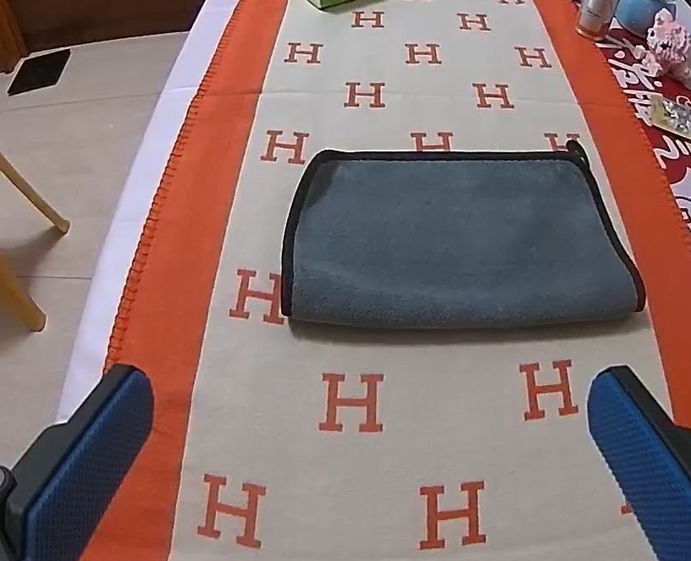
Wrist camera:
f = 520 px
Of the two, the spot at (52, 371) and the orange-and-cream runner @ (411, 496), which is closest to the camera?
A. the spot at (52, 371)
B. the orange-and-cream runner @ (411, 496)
B
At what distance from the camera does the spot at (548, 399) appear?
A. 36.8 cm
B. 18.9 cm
A
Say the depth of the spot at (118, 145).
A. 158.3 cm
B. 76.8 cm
A
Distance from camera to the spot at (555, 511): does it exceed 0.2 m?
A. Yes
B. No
A
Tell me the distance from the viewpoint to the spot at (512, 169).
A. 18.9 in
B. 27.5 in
A
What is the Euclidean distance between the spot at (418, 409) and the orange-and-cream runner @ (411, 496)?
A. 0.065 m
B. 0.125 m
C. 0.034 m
A
